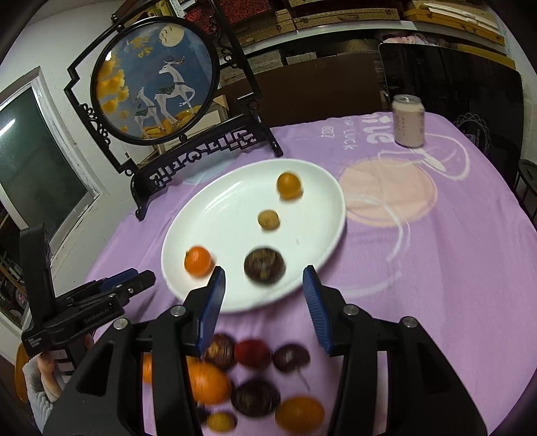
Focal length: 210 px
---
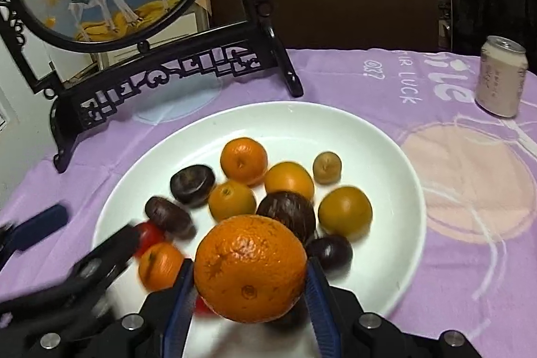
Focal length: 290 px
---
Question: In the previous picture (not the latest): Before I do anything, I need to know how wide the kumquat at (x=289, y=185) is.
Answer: 3.6 centimeters

